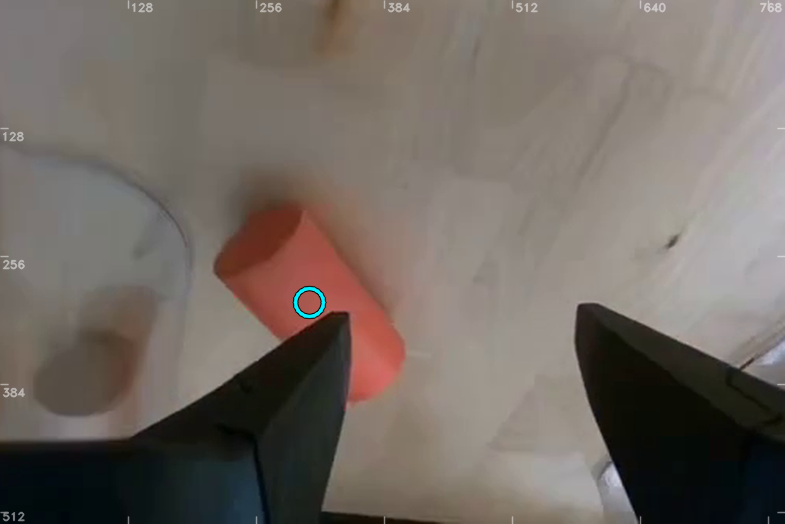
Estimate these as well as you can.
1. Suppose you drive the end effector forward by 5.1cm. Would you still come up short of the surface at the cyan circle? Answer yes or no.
no
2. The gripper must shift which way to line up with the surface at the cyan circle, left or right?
left
